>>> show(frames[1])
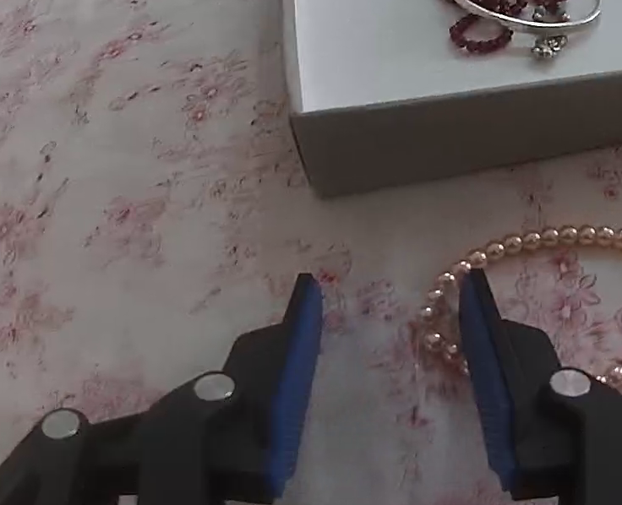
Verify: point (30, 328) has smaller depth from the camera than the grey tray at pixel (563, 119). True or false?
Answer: False.
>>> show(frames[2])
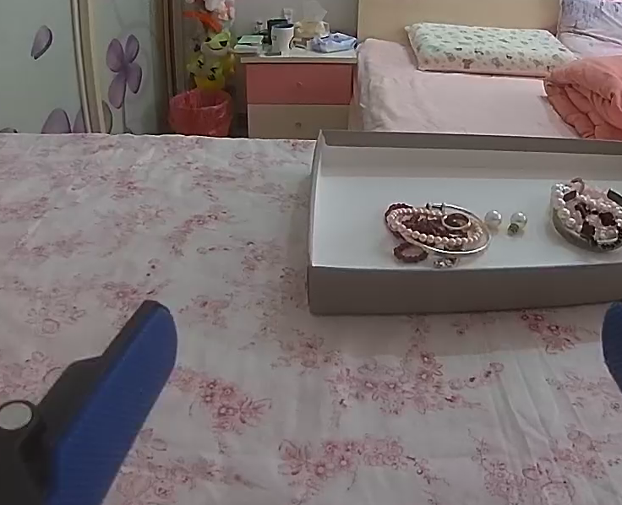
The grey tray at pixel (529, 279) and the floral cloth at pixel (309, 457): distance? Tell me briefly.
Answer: About 160mm.
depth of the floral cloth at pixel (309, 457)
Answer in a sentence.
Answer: The floral cloth at pixel (309, 457) sits about 224mm away.
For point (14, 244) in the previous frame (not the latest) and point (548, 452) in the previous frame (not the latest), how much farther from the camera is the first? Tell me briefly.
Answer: Close to 103mm.
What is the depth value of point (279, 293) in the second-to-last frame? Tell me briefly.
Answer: Maybe 140mm.
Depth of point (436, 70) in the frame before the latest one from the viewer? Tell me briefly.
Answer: 168mm.
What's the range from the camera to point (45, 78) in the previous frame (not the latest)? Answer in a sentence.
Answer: Point (45, 78) in the previous frame (not the latest) sits about 218mm away.
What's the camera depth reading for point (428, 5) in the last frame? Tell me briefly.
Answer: Approximately 2058mm.
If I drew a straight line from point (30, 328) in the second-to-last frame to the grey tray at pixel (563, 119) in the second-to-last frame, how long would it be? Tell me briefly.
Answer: Estimated: 172mm.
